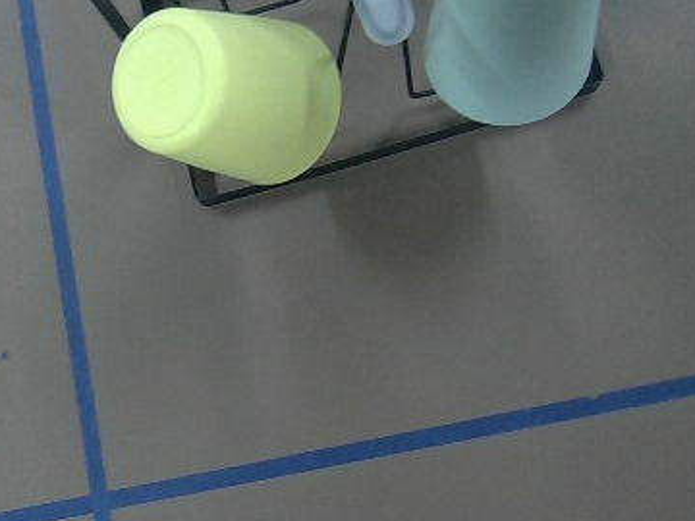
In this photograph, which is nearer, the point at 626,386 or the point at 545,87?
the point at 545,87

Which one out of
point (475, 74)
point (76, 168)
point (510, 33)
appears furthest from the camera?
point (76, 168)

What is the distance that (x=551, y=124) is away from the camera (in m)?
0.503

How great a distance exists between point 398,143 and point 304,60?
0.126 m

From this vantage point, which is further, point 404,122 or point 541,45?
point 404,122

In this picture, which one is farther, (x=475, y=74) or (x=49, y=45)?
(x=49, y=45)

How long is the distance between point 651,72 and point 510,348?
16.8 cm

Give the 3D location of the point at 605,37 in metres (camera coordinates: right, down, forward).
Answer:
(0.139, -0.122, 0.509)

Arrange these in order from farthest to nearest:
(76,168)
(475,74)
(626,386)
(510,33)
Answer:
1. (76,168)
2. (626,386)
3. (475,74)
4. (510,33)

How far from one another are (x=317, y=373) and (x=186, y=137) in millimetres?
182

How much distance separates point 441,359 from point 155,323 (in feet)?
0.523

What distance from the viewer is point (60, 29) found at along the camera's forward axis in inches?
20.82

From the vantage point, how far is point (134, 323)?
19.64 inches

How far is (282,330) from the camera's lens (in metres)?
0.494

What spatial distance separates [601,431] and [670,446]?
34 millimetres

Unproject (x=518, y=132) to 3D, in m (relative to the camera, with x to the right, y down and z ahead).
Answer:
(0.092, -0.070, 0.503)

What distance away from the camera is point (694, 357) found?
0.480 metres

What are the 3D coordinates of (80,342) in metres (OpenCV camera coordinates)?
(-0.152, 0.047, 0.499)

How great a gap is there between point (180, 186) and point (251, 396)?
127 mm

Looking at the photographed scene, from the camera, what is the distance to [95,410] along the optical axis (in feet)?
1.616

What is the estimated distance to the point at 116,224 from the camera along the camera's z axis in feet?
1.667

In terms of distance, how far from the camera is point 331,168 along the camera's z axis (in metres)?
0.500

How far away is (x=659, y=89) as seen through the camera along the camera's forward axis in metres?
0.503
